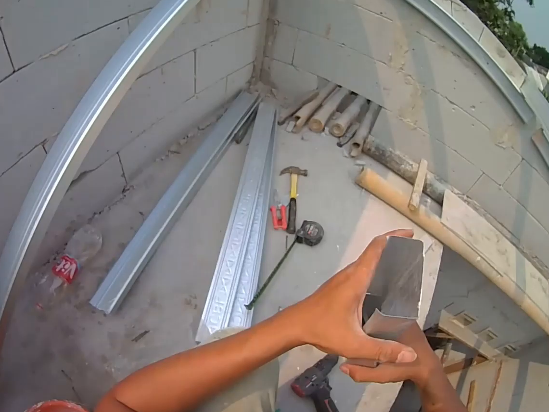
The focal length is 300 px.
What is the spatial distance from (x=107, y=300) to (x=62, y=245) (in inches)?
10.16

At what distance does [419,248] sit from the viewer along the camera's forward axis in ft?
0.819

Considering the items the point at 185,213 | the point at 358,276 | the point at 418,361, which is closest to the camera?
the point at 358,276

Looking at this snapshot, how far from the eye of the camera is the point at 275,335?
26.3cm

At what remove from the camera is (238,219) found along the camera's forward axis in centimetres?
90.9

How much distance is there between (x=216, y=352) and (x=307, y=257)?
0.652 meters

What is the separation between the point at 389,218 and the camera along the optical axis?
1019 mm

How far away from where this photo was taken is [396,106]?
1.201 metres

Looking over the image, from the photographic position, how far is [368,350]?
0.221 m

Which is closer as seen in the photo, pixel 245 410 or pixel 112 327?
pixel 245 410

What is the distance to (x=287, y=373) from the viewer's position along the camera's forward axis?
2.295 ft

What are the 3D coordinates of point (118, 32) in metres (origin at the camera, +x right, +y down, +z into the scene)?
(-0.365, -0.443, 0.567)

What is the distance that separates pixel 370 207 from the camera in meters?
1.053

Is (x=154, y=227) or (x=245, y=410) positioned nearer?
(x=245, y=410)

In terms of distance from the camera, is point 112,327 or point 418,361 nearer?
point 418,361

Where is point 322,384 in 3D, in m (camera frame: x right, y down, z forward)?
(0.145, 0.453, 0.661)

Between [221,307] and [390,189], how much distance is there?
0.726 m

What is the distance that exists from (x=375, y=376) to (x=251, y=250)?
623 millimetres

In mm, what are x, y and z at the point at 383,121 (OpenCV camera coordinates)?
(518, -383, 1271)

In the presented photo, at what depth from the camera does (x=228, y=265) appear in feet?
2.668

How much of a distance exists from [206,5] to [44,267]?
101.0 cm

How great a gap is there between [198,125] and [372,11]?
0.888 meters

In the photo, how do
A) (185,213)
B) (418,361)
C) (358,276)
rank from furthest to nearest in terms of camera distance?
1. (185,213)
2. (418,361)
3. (358,276)
